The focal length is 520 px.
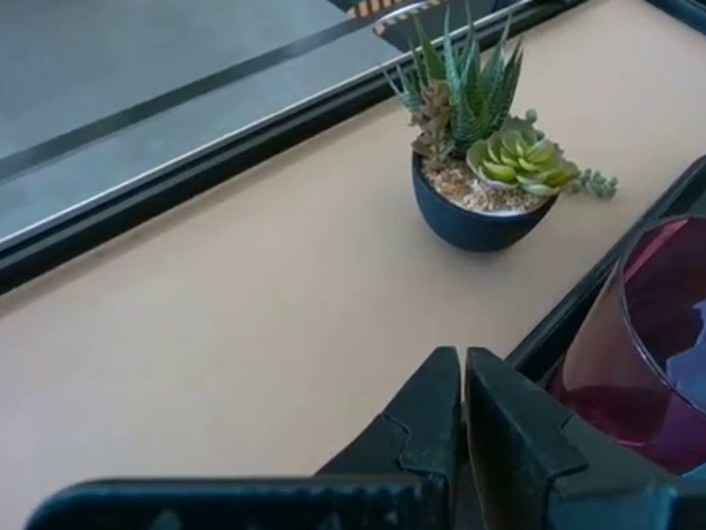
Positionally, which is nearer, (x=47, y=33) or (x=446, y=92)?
(x=446, y=92)

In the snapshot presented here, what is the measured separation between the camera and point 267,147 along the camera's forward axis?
0.430m

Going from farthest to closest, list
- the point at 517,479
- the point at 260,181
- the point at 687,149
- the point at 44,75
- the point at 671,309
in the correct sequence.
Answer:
the point at 44,75 → the point at 687,149 → the point at 260,181 → the point at 671,309 → the point at 517,479

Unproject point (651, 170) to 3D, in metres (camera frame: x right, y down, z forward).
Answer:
(0.283, -0.090, 0.467)

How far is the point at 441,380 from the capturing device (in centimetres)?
8.5

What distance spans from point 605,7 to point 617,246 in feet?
1.341

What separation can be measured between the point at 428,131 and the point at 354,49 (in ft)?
6.593

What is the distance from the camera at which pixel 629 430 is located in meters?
0.186

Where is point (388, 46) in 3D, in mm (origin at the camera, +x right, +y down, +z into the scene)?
(156, -923, 2224)

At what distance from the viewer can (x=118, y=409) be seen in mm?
317

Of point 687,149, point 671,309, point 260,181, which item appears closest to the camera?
point 671,309

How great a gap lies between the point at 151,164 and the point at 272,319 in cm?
154.0

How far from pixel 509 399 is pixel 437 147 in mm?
295

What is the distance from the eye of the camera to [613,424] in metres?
0.194

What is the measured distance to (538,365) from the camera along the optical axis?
0.326 meters

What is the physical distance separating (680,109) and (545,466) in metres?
0.603

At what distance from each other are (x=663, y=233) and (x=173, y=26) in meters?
2.337

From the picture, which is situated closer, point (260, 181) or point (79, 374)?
point (79, 374)

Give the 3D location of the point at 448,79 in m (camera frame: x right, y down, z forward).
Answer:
(0.064, -0.122, 0.344)

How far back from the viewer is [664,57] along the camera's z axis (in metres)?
0.584

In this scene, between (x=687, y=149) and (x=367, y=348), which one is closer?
(x=367, y=348)

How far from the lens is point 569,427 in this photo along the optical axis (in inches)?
2.62

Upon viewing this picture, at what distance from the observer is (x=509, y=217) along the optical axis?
0.334m
